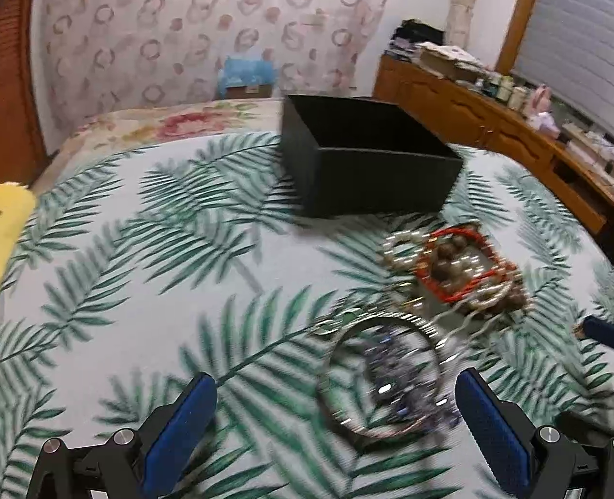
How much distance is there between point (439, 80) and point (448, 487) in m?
1.93

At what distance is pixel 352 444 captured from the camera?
11.2cm

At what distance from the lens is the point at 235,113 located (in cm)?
111.8

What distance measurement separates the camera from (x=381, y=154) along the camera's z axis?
189 mm

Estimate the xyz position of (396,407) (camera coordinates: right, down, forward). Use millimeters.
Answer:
(42, 75, 122)

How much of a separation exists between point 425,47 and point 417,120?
177.9cm

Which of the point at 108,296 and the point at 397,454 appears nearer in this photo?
the point at 397,454

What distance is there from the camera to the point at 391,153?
190 millimetres

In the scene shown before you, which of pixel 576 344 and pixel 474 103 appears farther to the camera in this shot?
pixel 474 103

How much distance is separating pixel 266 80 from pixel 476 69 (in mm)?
1297

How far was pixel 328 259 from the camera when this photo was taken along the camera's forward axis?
193mm

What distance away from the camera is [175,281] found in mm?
168

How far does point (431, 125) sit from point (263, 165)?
1702 mm

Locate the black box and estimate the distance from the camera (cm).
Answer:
(371,173), 20.0 cm

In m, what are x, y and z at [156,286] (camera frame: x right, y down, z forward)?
(-0.092, 0.020, 0.164)

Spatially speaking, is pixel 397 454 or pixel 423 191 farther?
pixel 423 191

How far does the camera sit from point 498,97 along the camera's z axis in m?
1.38

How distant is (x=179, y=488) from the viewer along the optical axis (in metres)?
0.09

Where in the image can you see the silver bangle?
(381,381)
